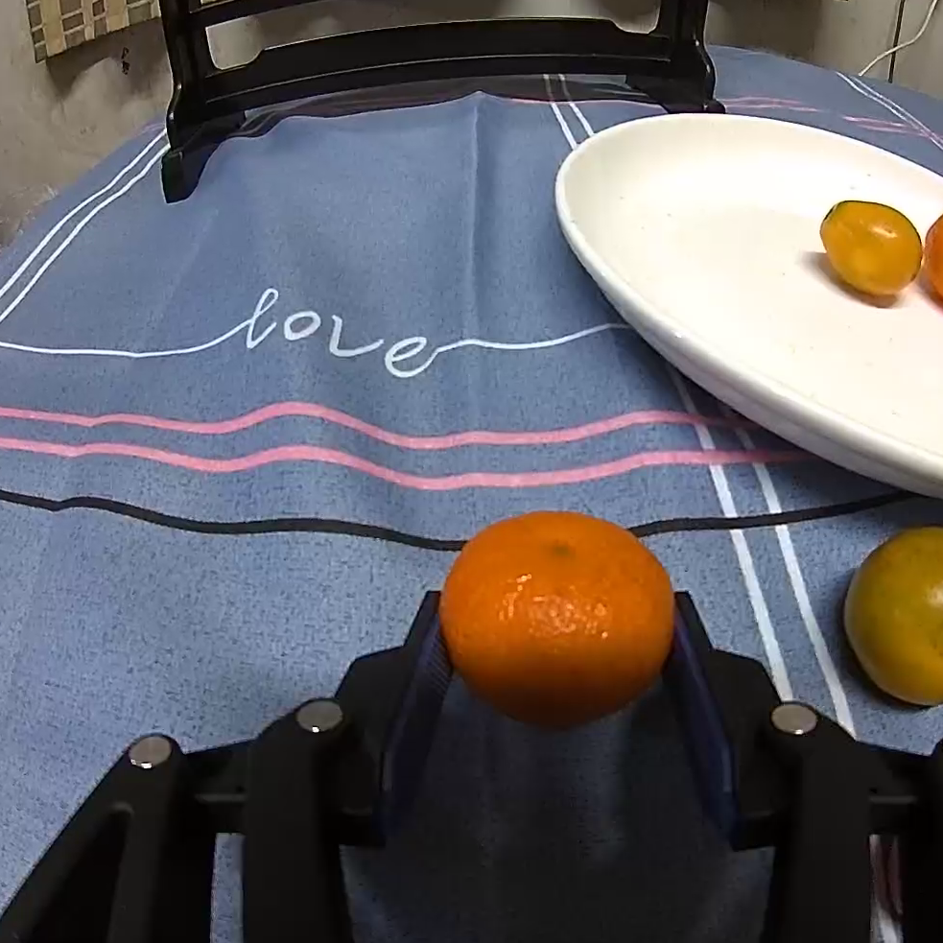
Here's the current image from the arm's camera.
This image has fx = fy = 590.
> If someone meant to list the tangerine at (556,617) and the greenish-orange citrus at (926,615) from right to left but mistakenly went left to right, which would they name first, the tangerine at (556,617) or the greenish-orange citrus at (926,615)? Format: JSON
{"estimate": "the tangerine"}
> If the gripper were directly over the greenish-orange citrus at (926,615) but should be over the tangerine at (556,617), which way should it shift to correct the error, right or left? Format: JSON
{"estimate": "left"}
